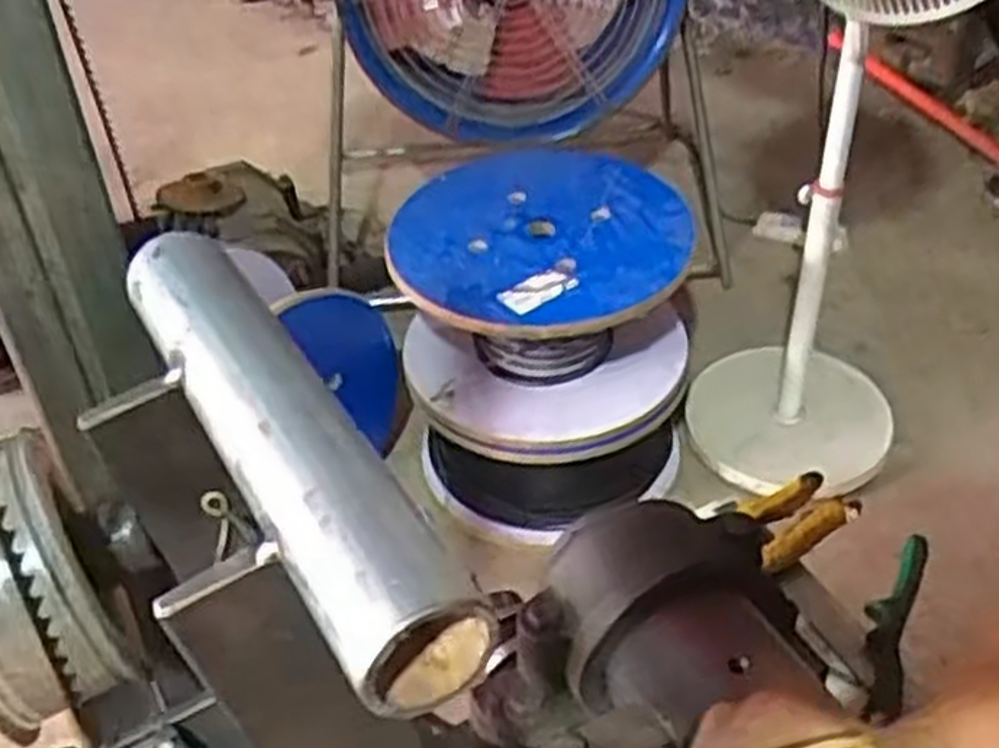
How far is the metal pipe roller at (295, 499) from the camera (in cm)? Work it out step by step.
Edges: (171, 232), (450, 701)
Actual span: about 14.3 cm
Span in pixels = sqrt((450 - 171)^2 + (701 - 232)^2) = 546 px
Focal length: about 1070 px
Distance = focal length * actual span / span in pixels = 1070 * 14.3 / 546 = 28.0 cm
